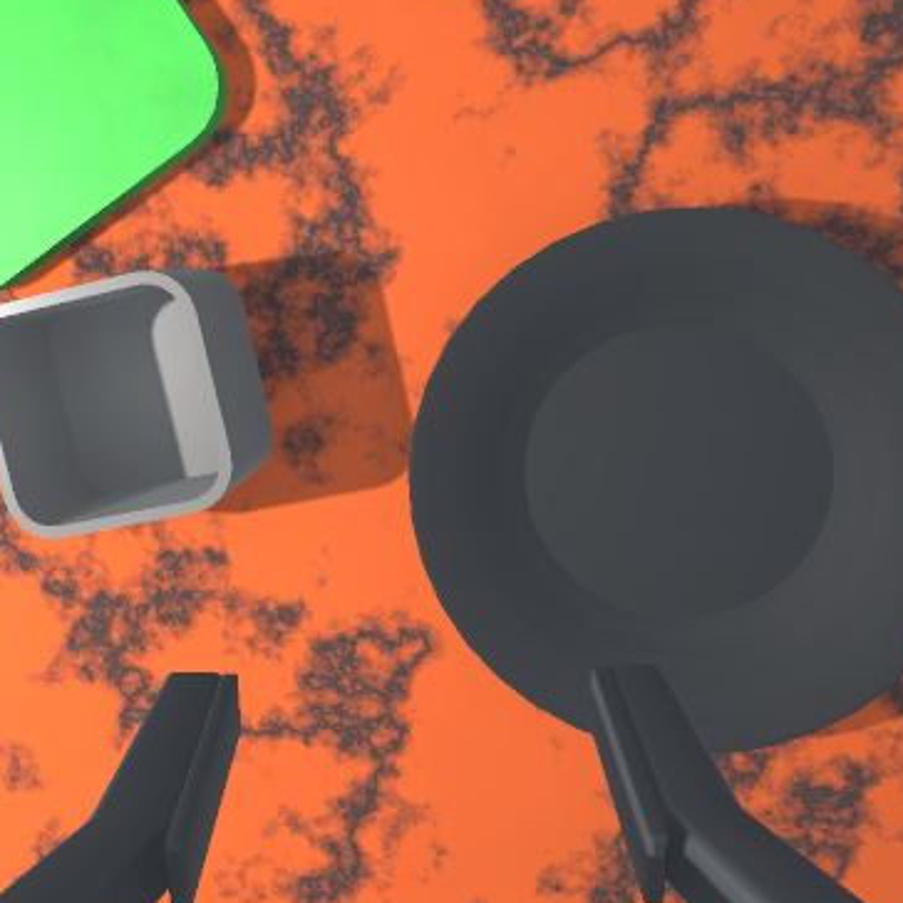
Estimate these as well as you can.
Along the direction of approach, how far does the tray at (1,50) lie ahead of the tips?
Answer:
24.2 centimeters.
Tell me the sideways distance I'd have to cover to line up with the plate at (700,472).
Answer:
Right 11.0 centimeters.
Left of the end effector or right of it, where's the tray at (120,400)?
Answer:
Left.
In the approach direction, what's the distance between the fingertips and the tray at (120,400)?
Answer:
21.4 centimeters.
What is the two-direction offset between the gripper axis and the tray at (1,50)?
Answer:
Left 16.7 centimeters, up 11.8 centimeters.
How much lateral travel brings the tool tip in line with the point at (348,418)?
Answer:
Left 2.5 centimeters.
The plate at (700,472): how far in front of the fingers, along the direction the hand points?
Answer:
17.6 centimeters.
